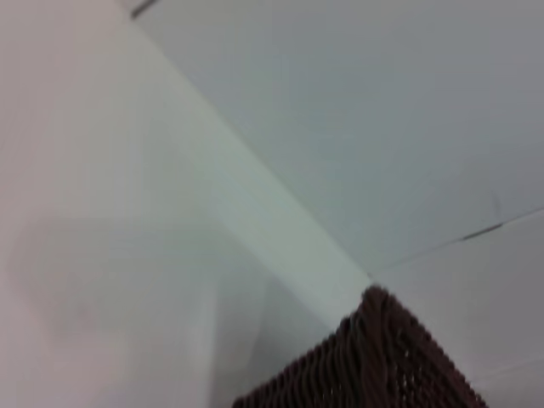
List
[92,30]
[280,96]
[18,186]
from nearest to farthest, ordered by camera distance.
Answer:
[18,186] → [92,30] → [280,96]

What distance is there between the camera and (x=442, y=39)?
39.8cm

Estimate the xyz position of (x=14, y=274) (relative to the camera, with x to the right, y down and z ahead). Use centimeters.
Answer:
(-10.7, 2.9, 22.3)

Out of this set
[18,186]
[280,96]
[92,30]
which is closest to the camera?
[18,186]

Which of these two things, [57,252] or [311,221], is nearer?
[57,252]

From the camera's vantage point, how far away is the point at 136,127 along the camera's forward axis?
0.341 metres

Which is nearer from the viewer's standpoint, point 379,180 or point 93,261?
point 93,261

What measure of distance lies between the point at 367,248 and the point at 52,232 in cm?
39.4

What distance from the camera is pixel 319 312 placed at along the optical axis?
45.9 centimetres

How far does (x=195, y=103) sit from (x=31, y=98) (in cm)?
17.0

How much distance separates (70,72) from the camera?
0.307 metres

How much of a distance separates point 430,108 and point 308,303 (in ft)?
0.645

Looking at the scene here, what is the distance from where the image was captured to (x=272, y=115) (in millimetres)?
450

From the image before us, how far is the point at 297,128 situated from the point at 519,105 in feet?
0.615

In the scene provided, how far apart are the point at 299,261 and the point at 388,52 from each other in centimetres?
19.4

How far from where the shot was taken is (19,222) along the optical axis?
0.778 ft

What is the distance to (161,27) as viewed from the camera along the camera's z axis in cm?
39.4

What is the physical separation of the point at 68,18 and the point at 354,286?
38.2cm

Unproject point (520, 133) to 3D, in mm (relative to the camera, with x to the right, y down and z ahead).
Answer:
(223, -65, 460)

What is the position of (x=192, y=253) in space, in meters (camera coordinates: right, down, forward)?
(-0.048, 0.031, 0.335)

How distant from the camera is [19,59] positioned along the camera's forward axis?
277 mm

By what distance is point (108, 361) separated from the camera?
9.65 inches
